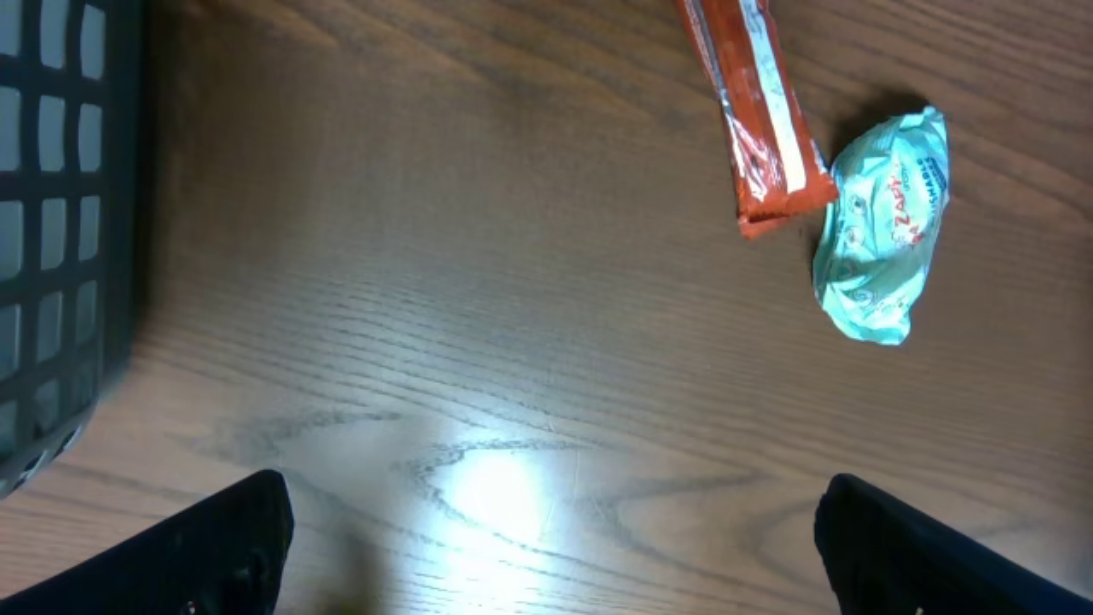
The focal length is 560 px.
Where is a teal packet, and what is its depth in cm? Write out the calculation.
Pixel: (871, 263)
Edges: (859, 339), (904, 116)
Apparent size = sqrt((904 - 859)^2 + (339 - 116)^2) = 227 px
Physical size: about 11.7 cm
Depth = focal length * physical size / apparent size = 560 * 11.7 / 227 = 28.9 cm
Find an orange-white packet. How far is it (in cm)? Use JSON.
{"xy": [783, 180], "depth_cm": 27.3}
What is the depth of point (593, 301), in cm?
30.9
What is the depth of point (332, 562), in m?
0.332
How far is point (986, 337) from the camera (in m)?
0.333
